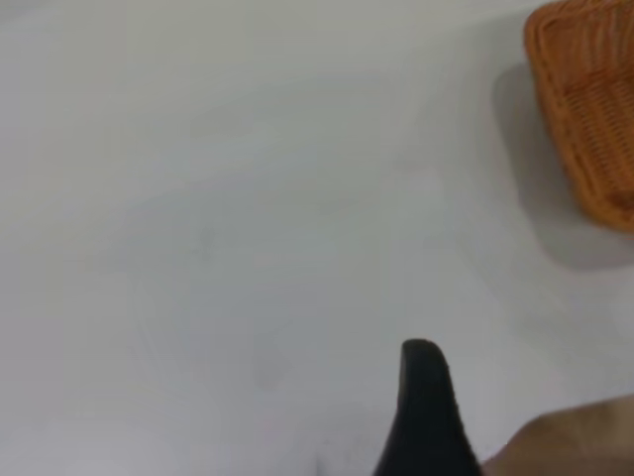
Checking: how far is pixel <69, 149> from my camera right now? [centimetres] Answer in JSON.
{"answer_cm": 56}

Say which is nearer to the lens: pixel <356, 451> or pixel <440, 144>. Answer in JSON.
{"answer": "pixel <356, 451>"}

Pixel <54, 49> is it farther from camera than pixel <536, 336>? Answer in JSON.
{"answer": true}

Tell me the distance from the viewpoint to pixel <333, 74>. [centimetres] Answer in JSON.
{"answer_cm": 57}

